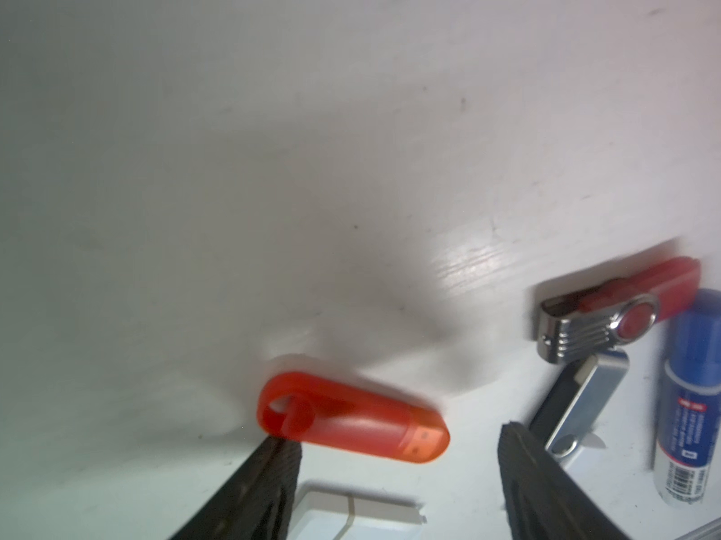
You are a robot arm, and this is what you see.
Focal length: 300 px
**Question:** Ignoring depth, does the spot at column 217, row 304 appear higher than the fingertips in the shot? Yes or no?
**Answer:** Yes.

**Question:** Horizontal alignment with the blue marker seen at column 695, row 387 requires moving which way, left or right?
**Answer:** Right.

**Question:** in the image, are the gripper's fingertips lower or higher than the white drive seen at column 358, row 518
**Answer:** Higher.

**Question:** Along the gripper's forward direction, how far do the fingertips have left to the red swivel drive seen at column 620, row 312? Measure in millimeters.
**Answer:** 14 millimeters.

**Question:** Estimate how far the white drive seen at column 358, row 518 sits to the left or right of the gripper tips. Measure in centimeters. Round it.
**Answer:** Left by 2 centimeters.

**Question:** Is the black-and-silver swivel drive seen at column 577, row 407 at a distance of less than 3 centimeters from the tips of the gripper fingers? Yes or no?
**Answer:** No.

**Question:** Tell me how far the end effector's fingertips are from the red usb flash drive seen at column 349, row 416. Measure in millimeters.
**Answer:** 20 millimeters.

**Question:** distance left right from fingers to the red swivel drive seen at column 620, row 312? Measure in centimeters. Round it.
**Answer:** Right by 7 centimeters.

